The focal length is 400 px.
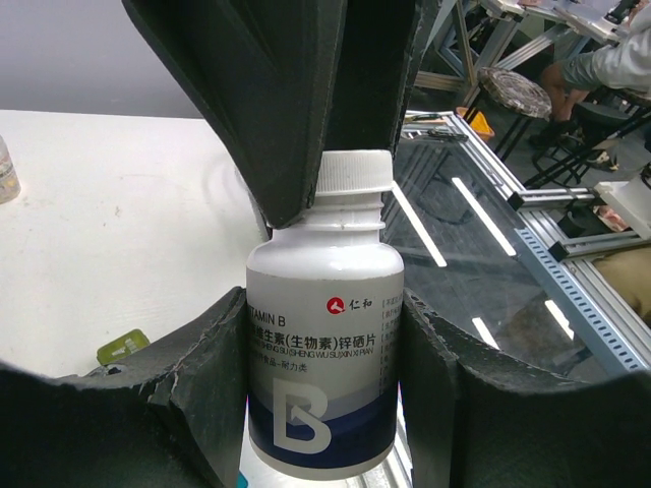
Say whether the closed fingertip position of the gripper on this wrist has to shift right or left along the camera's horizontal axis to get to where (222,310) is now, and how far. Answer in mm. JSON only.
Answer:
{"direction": "left", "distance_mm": 30}

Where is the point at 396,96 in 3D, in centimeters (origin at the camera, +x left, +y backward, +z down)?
(-2.3, -13.1, -5.0)

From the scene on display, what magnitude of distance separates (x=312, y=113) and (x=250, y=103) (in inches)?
0.72

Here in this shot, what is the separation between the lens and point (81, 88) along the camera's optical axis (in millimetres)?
592

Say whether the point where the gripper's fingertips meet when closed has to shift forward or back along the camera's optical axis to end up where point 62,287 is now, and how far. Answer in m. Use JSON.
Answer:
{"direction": "forward", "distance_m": 0.249}

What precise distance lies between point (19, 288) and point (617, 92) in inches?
116.86

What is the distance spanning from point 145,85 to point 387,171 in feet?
2.090

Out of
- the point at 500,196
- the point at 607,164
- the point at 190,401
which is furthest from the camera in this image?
the point at 607,164

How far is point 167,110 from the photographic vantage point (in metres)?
0.669

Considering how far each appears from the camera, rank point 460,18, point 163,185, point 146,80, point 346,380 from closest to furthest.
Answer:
point 346,380 < point 163,185 < point 146,80 < point 460,18

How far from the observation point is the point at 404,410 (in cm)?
12.8

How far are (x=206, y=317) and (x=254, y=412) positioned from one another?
0.037 metres

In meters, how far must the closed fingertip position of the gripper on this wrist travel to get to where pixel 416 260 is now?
0.452

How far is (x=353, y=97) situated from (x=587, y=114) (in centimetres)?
240.0

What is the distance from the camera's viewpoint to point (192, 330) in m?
0.099

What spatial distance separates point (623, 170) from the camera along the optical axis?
2959 mm

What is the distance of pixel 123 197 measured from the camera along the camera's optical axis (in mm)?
495

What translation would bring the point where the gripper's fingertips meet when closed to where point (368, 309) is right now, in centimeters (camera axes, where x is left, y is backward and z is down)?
(-1.2, 4.0, -0.1)

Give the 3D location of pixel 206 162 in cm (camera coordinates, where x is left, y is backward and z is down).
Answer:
(17.4, -58.3, -12.6)

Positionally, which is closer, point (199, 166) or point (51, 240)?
point (51, 240)

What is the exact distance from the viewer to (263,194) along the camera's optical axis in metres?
0.108

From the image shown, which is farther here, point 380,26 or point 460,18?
point 460,18

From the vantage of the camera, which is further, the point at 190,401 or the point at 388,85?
the point at 388,85

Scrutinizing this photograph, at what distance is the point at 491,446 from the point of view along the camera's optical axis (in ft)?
0.196

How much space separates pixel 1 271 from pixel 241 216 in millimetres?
262

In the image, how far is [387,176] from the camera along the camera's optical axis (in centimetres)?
11.4

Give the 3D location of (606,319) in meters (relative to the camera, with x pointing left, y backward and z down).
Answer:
(-0.441, -0.620, 0.113)
